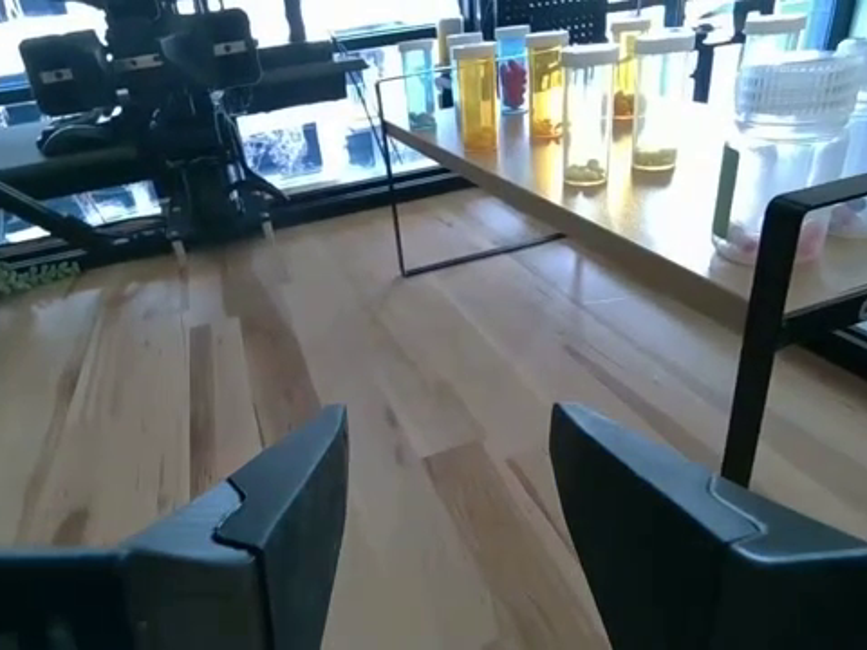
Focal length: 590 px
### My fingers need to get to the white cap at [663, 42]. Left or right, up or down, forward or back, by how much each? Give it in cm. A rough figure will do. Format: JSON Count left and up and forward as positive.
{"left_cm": -11, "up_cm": 8, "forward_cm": 20}

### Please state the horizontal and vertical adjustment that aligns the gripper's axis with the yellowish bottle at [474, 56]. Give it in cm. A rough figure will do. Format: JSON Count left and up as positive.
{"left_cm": -3, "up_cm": 8}

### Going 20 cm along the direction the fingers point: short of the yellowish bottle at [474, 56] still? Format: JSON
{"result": true}

